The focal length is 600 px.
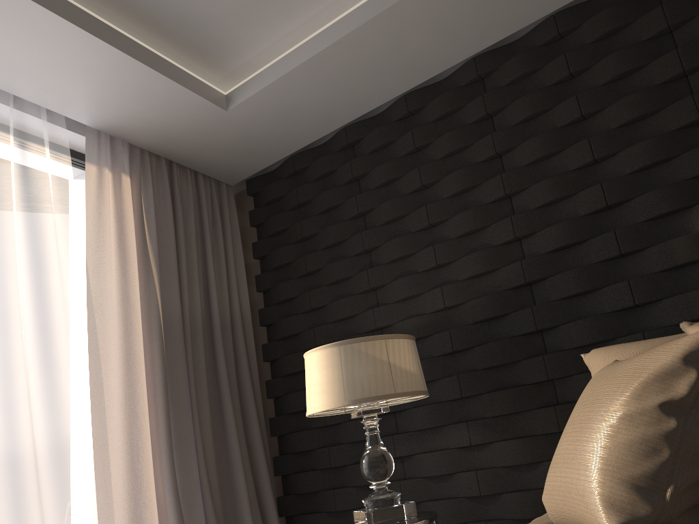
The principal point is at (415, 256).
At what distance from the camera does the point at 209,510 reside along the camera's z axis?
107 inches

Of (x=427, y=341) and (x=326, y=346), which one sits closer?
(x=326, y=346)

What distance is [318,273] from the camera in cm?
320

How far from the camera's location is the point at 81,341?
2530 mm

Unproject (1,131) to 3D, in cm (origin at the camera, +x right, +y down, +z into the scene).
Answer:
(-168, -50, 243)

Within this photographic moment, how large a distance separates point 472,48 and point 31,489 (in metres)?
2.49

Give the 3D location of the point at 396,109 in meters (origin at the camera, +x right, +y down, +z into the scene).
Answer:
(-0.09, -0.74, 3.02)

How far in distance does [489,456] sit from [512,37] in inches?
73.9

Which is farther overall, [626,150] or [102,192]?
[102,192]

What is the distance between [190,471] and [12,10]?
1962 millimetres

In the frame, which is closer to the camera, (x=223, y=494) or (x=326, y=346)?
(x=326, y=346)

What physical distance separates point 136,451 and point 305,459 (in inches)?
33.3

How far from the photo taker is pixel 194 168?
3.37 m

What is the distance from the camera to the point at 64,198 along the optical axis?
2.65 metres

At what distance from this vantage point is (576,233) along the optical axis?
239 centimetres

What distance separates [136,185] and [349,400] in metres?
1.71

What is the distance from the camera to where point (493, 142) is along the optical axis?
266 cm

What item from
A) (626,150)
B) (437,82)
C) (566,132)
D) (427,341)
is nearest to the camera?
(626,150)

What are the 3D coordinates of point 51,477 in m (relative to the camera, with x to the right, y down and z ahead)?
(-1.39, 0.84, 2.29)

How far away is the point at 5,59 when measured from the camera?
90.5 inches

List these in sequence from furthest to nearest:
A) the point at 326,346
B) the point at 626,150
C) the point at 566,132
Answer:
the point at 566,132 > the point at 626,150 > the point at 326,346

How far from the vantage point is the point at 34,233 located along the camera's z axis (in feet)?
8.09

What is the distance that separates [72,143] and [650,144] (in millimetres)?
2643
